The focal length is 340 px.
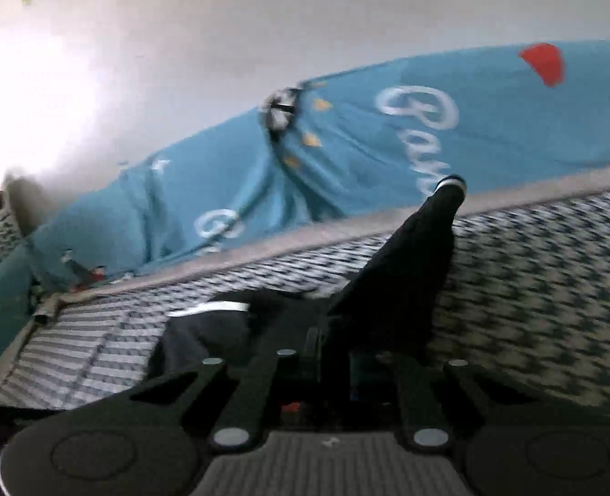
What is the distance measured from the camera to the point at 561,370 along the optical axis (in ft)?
0.529

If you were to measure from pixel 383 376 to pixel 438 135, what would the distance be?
0.328m

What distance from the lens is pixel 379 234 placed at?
368 millimetres

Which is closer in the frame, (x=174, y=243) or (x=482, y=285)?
(x=482, y=285)

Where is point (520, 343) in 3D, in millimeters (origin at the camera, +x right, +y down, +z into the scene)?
(147, 65, 192)

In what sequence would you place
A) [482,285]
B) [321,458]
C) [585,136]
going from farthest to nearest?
1. [585,136]
2. [482,285]
3. [321,458]

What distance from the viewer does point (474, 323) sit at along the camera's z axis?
22.3cm

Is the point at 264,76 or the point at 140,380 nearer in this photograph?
the point at 140,380

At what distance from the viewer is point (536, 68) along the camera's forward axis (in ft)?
0.924

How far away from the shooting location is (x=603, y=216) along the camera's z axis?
238 mm

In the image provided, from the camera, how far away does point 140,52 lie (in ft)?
1.525

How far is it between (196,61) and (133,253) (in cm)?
33.0

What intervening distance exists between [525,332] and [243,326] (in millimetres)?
233

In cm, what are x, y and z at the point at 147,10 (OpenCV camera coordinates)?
(-27.2, -39.7, 42.4)

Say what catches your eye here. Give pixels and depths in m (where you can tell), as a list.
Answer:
- mat [579,283]: 0.201 m
- garment [401,269]
- quilt [510,132]: 0.314 m

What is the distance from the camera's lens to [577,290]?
198mm

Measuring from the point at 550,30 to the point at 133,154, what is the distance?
28.66 inches

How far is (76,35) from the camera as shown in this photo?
0.455 m
